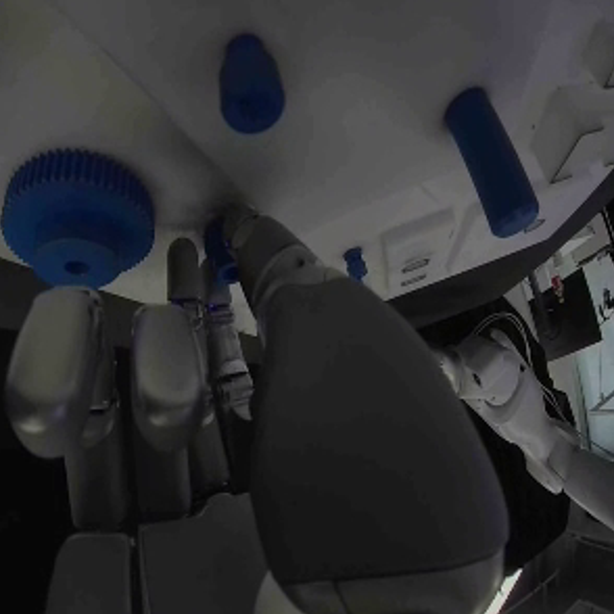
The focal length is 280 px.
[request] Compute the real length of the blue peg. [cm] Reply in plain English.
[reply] At full length, the blue peg measures close to 2.0 centimeters.
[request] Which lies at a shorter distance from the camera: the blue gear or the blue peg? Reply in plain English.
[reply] Of the blue gear and the blue peg, the shallower in depth is the blue peg.
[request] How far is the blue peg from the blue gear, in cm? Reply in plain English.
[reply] The vector from the blue peg to the blue gear has a length of 7.5 centimeters.
